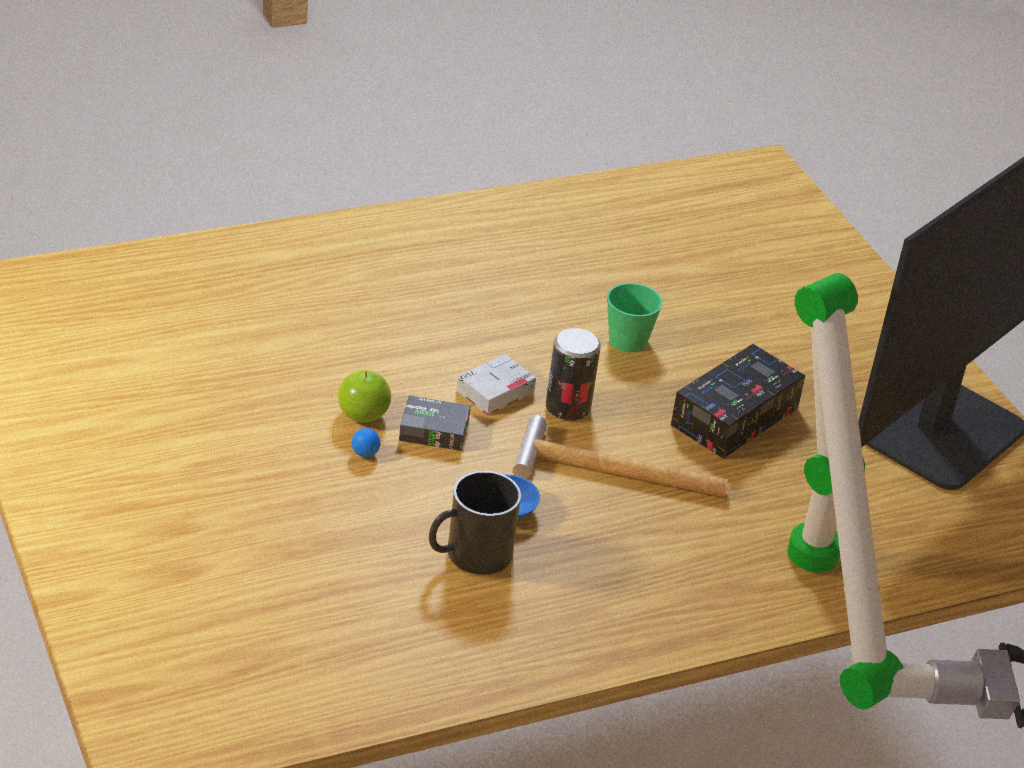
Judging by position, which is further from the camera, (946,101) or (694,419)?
(946,101)

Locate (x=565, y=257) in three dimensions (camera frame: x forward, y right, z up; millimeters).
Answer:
(3426, 84, 199)

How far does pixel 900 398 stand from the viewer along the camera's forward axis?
2946 mm

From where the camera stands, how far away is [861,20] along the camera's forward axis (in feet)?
19.65

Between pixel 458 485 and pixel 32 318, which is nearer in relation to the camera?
pixel 458 485

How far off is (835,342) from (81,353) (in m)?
1.10

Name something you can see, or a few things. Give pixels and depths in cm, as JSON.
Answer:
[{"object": "mug", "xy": [480, 523], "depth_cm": 278.7}]

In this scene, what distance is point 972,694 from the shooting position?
103.20 inches

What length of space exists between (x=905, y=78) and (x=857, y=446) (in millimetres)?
3264

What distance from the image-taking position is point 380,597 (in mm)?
2791

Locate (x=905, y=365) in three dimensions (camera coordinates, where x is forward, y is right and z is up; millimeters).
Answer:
(2900, 523, 25)

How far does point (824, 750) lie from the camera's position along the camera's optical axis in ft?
12.62

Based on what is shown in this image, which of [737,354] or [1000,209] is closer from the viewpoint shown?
[1000,209]

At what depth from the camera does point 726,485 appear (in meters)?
2.99

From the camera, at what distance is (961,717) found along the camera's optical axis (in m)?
3.94

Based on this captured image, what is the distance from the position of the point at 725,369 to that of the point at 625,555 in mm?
377

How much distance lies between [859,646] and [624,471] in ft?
1.66

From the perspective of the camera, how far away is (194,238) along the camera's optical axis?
337.0 cm
